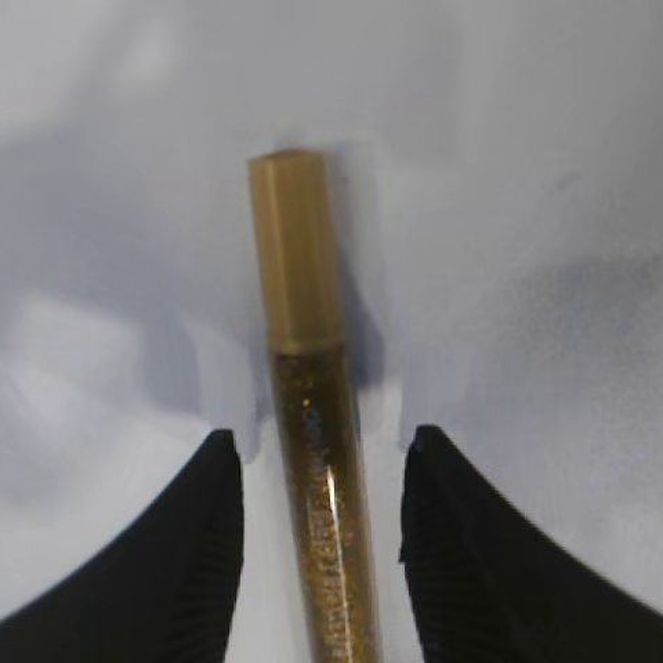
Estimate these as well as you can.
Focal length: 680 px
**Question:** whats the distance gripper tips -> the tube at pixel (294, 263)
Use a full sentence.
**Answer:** The tube at pixel (294, 263) lies roughly 3.4 centimeters from the fingertips.

